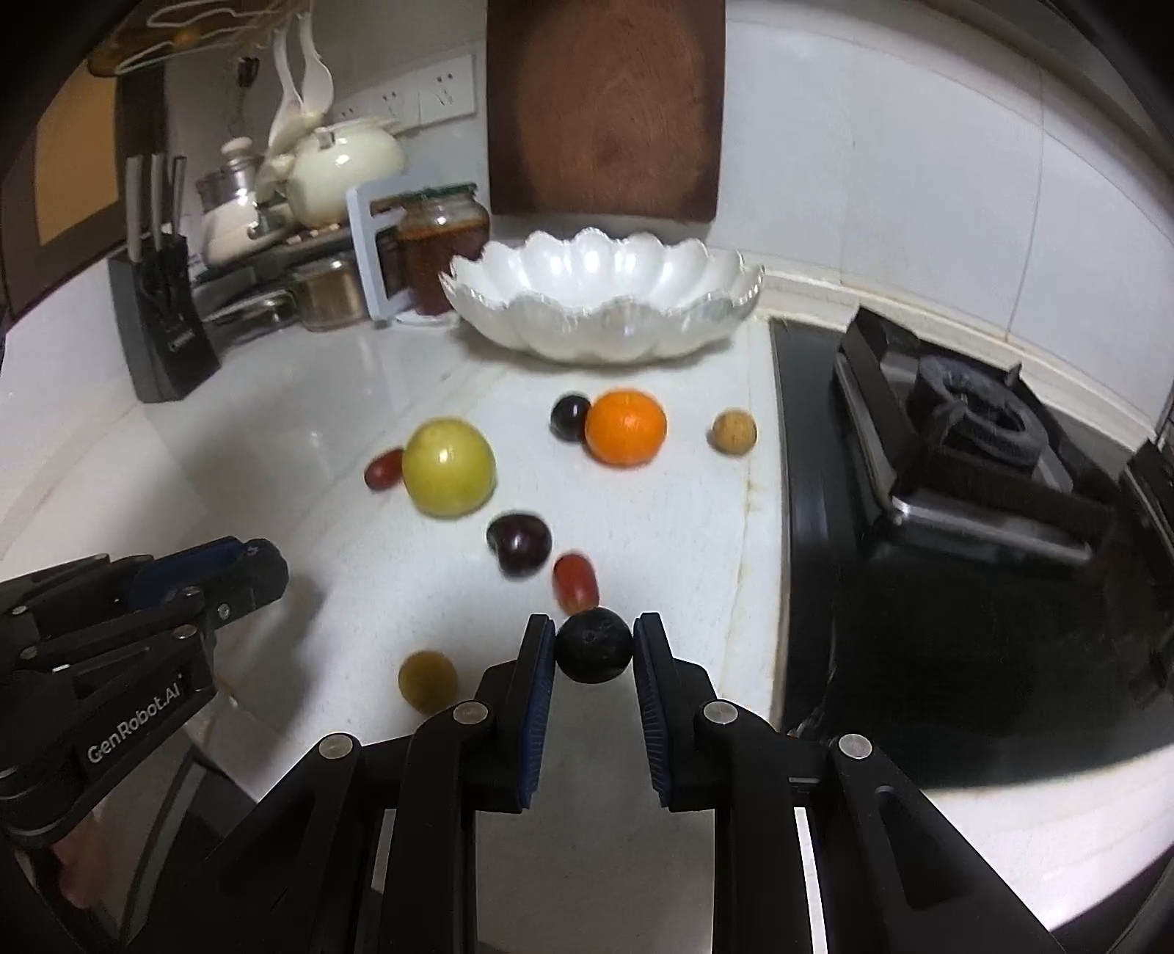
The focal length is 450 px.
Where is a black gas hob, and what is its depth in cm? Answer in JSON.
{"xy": [968, 634], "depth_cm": 15.3}
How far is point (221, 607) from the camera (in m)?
0.101
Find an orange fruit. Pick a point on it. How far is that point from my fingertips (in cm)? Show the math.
Where the fingertips would meet: pixel (595, 630), depth ≈ 12.9 cm
Orange fruit: pixel (625, 432), depth ≈ 23.2 cm
Ahead = object depth - fingertip depth = 23.2 - 12.9 = 10.3 cm
Right of the fingertips ≈ 1.6 cm
Down from the fingertips ≈ -7.4 cm
Total distance = sqrt(ahead^2 + right^2 + down^2) = sqrt(10.3^2 + 1.6^2 + (-7.4)^2) = 12.8 cm
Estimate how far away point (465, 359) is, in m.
0.362
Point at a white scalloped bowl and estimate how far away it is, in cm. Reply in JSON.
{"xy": [695, 282], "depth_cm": 42.6}
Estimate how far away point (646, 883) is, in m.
0.105
